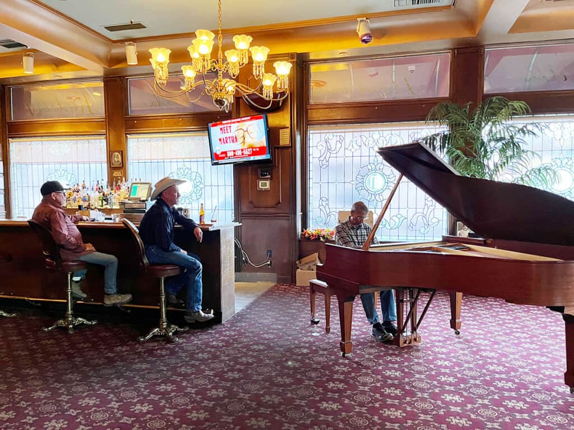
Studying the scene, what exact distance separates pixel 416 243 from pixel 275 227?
275 cm

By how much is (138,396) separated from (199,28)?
16.1 ft

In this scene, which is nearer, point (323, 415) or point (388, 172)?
point (323, 415)

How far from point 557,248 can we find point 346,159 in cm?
363

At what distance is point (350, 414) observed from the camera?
2428 mm

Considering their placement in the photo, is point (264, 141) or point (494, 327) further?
point (264, 141)

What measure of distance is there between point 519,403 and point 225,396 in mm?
1816

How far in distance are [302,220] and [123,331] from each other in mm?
3108

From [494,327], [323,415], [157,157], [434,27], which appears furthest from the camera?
[157,157]

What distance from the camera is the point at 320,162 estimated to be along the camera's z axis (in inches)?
244

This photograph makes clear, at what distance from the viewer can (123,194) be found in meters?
5.68

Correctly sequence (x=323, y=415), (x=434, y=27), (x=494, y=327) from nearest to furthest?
(x=323, y=415), (x=494, y=327), (x=434, y=27)

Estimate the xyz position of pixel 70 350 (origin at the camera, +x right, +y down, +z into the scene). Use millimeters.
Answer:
(-1804, 1130, 3477)

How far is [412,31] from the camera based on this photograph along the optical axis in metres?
5.41

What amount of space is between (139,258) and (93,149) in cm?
385

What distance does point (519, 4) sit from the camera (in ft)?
13.9

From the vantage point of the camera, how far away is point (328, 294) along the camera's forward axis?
3705mm

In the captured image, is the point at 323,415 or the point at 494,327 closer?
the point at 323,415

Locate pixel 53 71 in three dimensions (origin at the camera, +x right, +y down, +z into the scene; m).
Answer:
(-3.67, -2.25, 6.54)

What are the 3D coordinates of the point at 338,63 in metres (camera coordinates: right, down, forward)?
(0.75, -2.19, 6.01)

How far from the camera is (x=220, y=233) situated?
13.4 ft

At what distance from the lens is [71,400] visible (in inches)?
103

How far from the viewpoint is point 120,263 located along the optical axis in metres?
4.38
